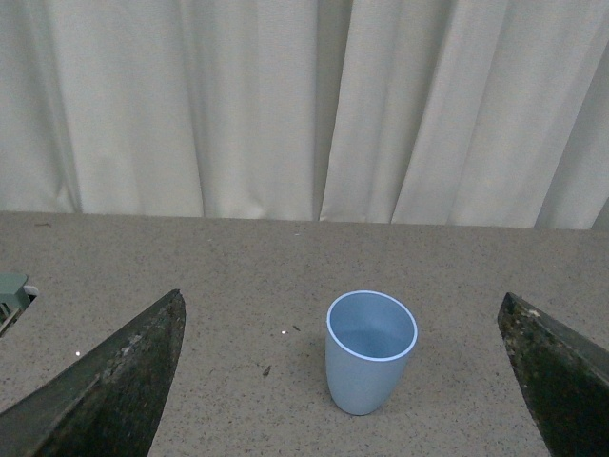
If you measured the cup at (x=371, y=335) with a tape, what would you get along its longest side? 11.0 cm
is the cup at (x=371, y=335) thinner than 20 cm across yes
